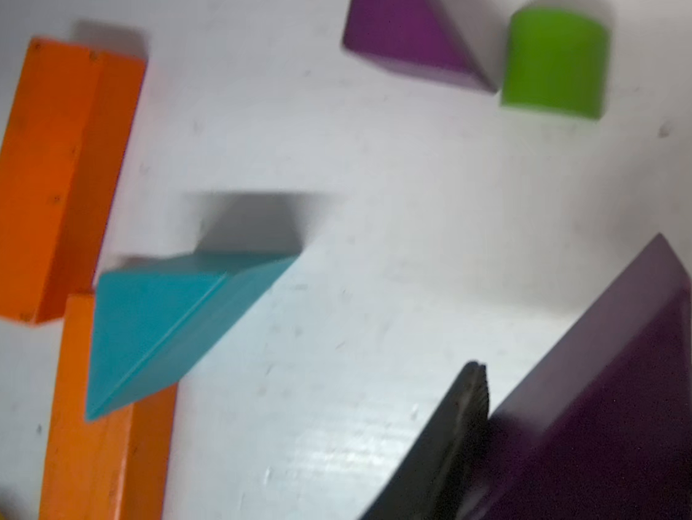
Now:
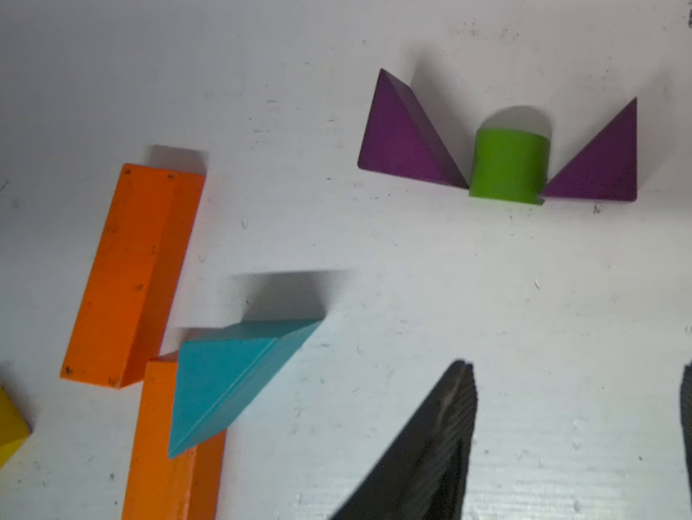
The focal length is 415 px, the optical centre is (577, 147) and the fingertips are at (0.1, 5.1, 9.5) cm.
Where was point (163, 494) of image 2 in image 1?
[90, 461]
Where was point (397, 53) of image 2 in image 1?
out of view
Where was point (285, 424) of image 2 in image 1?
[251, 382]
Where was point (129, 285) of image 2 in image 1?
[44, 196]
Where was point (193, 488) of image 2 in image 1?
[130, 455]
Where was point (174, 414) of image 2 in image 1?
[91, 366]
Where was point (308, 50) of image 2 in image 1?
out of view
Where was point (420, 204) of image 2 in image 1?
[429, 111]
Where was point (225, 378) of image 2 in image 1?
[160, 323]
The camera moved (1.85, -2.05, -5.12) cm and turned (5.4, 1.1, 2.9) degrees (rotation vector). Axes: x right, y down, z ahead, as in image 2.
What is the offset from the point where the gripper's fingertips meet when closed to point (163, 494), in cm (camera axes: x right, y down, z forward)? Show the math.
Match in image 1: (90, 461)
Lens distortion: small
Without the rotation = (90, 461) rotated by (-5.4, -1.1, -2.9) degrees = (46, 565)
Disparity in x = 46 - 163 = -117 px
Pixels from centre = 46 - 577 = -531 px
Depth = (focal length · move right - pixels from centre · move ahead) / disparity = (415 · 1.85 - (-531) · (-5.12)) / (-117) = (767.75 - 2718.72) / (-117) = -1950.97 / (-117) = 16.7 cm
Right of the camera ≈ -16.8 cm
Down from the camera ≈ 13.1 cm
From the fingertips = (right, down, depth) - fingertips = (-16.8, 13.1, 16.7) - (0.1, 5.1, 9.5) = (-16.9, 8.0, 7.2) cm
Between the fingers? no
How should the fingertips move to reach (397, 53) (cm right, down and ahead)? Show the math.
Match in image 1: out of view, so can't triangulate
Depth ≈ 21.3 cm
Right of the camera ≈ -9.2 cm
Down from the camera ≈ -4.5 cm
From the fingertips = (right, down, depth) - fingertips = (-9.2, -4.5, 21.3) - (0.1, 5.1, 9.5) = (-9.3, -9.6, 11.8) cm
Between the fingers? no
